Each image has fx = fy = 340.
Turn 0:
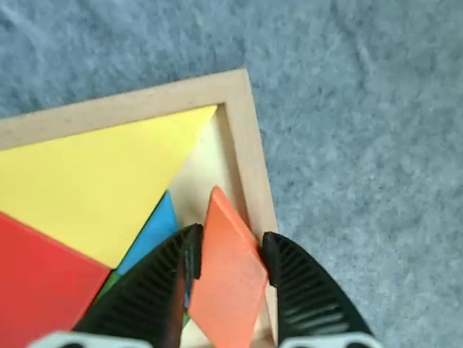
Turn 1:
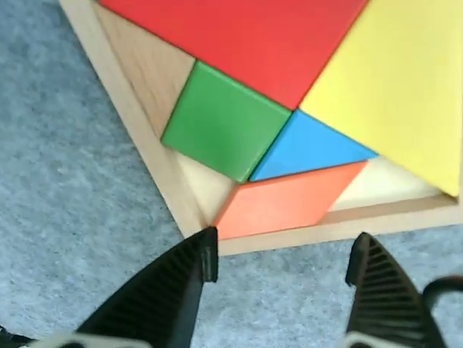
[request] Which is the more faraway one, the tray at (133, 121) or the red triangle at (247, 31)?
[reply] the tray
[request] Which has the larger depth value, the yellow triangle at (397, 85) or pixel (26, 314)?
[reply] pixel (26, 314)
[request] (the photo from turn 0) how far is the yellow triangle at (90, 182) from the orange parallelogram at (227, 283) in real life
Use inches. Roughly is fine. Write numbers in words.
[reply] two inches
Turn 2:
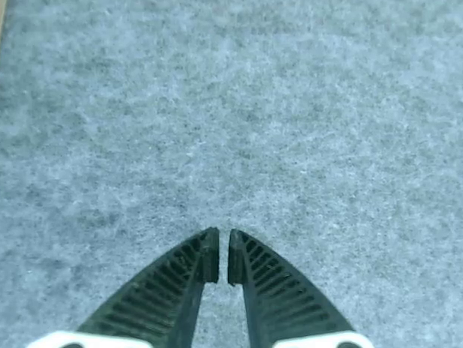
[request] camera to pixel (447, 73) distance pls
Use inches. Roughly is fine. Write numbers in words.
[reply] six inches
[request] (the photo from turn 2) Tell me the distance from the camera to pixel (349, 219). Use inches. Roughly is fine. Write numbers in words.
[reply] six inches
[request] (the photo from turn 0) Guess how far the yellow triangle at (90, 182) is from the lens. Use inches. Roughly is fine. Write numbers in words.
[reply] five inches
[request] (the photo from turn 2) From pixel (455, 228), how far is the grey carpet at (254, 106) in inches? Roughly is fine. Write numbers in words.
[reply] four inches
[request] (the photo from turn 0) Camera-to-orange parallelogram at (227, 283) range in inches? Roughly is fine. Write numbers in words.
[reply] five inches
